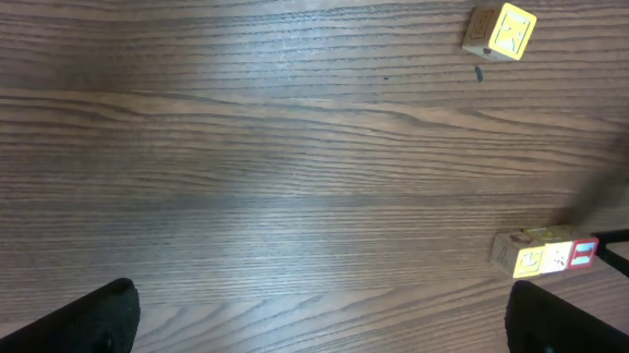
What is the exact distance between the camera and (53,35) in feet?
0.656

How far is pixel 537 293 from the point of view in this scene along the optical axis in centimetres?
8.2

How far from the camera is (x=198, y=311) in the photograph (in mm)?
280

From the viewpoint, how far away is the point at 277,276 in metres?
0.287

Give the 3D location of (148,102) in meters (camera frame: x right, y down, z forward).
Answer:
(-0.105, -0.046, 0.223)

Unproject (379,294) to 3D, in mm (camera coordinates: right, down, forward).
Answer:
(59, 107, 320)

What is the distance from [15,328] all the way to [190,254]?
128mm

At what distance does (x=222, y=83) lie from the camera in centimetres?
23.0

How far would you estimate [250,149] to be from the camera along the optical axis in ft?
0.815

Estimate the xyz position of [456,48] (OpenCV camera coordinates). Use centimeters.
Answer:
(10.6, -9.6, 26.2)

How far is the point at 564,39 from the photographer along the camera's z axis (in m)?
0.283

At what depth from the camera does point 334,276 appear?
30.1 centimetres

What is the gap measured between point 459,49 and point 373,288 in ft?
0.688

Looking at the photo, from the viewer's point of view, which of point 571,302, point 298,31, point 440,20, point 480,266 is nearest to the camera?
point 298,31

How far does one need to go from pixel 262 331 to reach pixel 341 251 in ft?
0.319

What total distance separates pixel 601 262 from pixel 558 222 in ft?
0.310

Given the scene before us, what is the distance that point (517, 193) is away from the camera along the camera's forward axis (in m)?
0.322

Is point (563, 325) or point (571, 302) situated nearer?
point (563, 325)

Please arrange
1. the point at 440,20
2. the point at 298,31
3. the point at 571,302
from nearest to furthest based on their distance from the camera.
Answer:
the point at 298,31 → the point at 440,20 → the point at 571,302

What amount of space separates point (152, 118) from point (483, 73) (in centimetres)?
24.5

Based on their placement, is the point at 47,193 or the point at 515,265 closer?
the point at 47,193

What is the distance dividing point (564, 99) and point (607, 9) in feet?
0.250

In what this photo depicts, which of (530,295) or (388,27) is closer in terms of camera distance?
(530,295)
